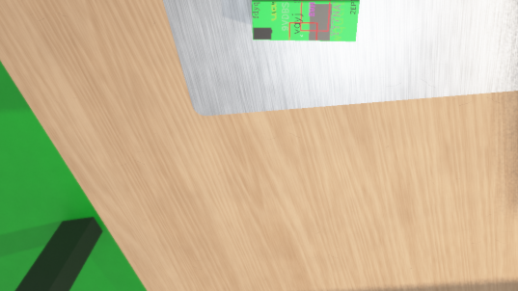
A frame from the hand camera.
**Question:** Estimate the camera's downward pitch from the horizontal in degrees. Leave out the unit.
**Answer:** 54

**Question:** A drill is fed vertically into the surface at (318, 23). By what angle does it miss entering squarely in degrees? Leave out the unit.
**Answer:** 0

